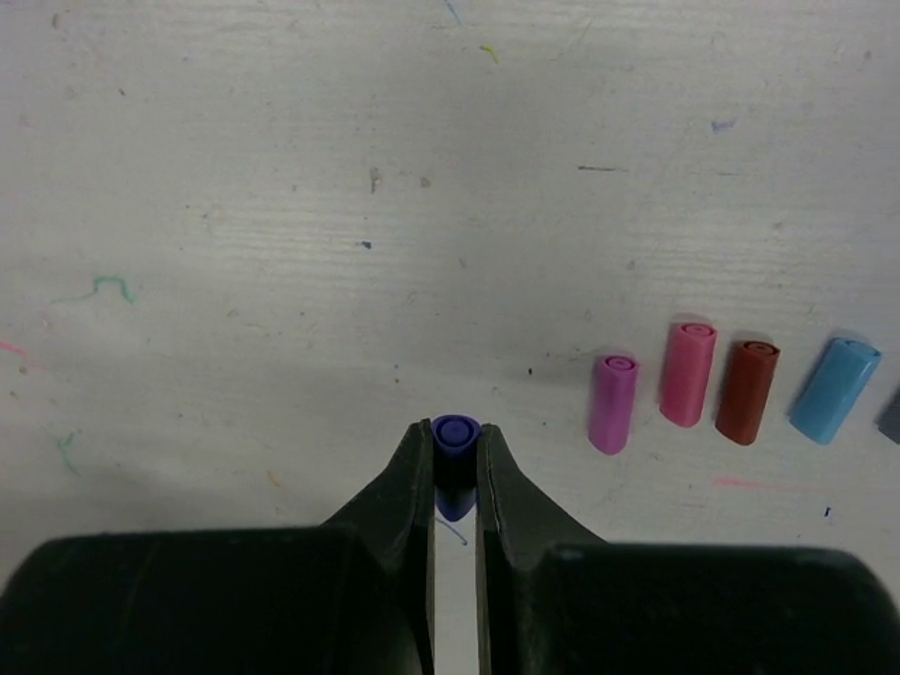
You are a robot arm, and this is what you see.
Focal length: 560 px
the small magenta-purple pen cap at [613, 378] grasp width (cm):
1.3
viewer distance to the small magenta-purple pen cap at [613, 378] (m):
0.169
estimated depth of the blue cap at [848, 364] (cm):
15.5
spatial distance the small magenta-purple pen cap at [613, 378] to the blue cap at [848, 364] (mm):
65
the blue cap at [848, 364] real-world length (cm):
3.1
